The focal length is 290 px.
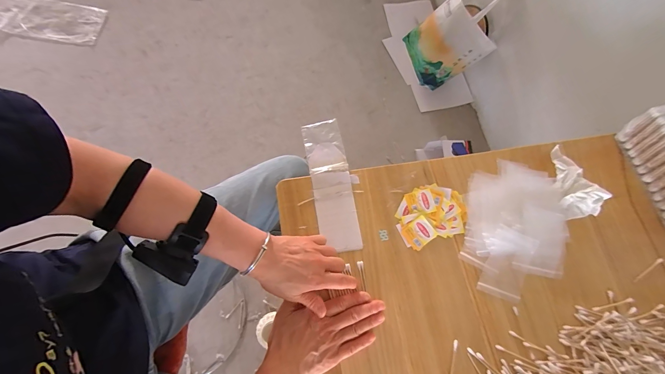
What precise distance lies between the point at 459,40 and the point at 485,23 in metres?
0.110

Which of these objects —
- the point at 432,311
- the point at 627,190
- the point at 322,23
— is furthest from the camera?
the point at 322,23

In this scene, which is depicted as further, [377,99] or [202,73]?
[202,73]

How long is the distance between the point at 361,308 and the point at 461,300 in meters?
0.165

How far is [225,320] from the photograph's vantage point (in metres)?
0.964

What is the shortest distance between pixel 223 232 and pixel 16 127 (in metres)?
0.195

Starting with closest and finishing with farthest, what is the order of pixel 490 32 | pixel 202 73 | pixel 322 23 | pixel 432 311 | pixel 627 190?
pixel 432 311 → pixel 627 190 → pixel 490 32 → pixel 202 73 → pixel 322 23

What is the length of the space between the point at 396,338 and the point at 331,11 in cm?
229.2

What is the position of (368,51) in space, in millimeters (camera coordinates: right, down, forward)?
(222, -828, 1772)

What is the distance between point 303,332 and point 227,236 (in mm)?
172

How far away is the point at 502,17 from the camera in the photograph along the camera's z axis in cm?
117.1

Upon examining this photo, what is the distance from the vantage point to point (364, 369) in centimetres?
42.3

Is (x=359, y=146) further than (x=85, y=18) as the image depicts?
No

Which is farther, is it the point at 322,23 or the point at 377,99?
the point at 322,23

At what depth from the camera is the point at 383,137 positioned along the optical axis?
1370mm

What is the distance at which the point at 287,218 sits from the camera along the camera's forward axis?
485 mm

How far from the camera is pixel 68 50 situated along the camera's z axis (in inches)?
62.54

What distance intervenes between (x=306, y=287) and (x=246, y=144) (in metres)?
1.056

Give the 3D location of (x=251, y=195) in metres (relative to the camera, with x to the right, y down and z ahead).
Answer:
(-0.142, 0.015, 0.506)

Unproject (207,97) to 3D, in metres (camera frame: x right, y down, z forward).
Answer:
(-0.651, -0.468, 1.512)

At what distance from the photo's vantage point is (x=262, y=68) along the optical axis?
5.641 ft

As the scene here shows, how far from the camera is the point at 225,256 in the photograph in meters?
0.355

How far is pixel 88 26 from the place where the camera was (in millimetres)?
1743
